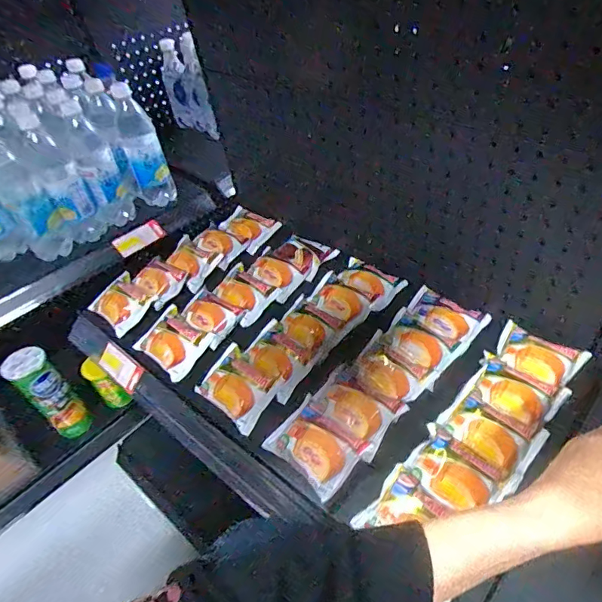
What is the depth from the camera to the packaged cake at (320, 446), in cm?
49.8
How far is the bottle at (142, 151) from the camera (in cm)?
84.1
